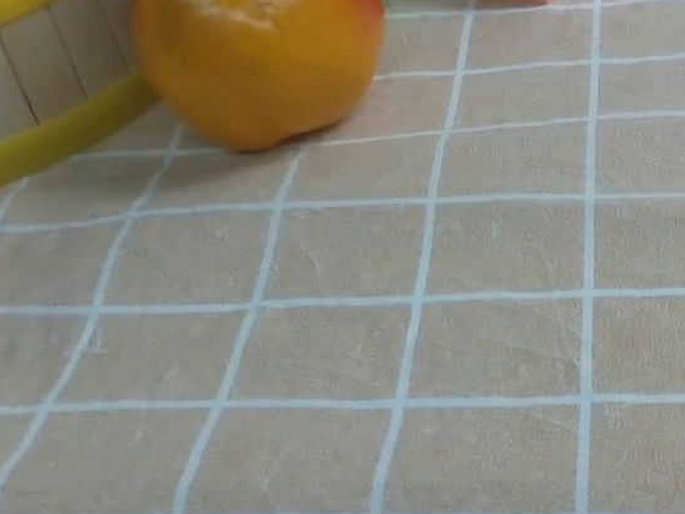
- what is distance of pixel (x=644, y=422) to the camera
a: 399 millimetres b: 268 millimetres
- b
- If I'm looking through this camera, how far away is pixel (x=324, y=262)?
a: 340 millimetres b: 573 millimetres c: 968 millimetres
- a
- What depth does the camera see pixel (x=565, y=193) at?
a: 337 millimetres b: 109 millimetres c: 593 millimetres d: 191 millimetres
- a
